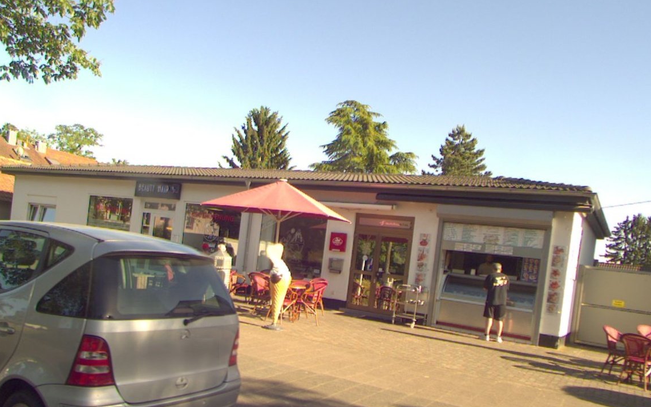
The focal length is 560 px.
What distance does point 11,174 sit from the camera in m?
22.4

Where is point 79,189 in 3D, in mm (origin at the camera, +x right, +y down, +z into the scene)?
(-9246, -530, 20696)

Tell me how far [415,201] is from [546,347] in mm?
4442

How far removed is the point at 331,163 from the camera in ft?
159

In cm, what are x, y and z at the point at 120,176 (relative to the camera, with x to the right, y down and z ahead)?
(-704, -91, 1900)

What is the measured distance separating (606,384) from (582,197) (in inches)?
182

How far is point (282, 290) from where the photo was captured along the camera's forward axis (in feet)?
34.3

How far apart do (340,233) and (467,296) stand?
12.2 feet

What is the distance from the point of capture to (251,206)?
40.4 feet

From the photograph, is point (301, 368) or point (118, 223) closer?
point (301, 368)

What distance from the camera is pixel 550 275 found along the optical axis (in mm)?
12965

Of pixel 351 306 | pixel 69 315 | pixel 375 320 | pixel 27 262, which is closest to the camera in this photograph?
pixel 69 315

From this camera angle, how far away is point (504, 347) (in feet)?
39.0

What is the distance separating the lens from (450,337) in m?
12.6

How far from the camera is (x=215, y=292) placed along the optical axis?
13.2ft

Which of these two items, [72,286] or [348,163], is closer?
[72,286]

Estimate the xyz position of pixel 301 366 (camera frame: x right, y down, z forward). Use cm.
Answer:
(-32, 209, 734)

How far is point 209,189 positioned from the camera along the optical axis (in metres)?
17.8

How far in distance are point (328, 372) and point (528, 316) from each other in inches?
292

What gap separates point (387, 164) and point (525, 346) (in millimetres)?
38931

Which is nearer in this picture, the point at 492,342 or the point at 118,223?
the point at 492,342

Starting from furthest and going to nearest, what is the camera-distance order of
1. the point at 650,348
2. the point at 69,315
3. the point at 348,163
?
the point at 348,163
the point at 650,348
the point at 69,315

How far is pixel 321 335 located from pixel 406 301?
14.7 ft
